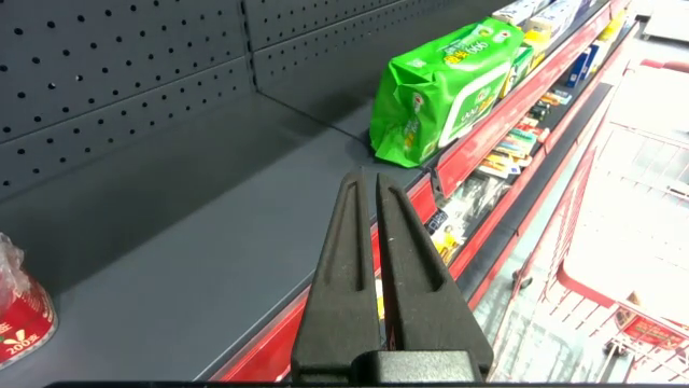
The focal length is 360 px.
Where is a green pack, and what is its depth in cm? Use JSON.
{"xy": [447, 87], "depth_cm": 32.3}
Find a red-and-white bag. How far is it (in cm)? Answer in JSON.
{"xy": [22, 322], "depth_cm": 24.0}
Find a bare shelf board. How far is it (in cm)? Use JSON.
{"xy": [205, 248], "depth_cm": 32.0}
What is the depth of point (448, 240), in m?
0.788
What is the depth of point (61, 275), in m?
0.309
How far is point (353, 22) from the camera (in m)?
0.660
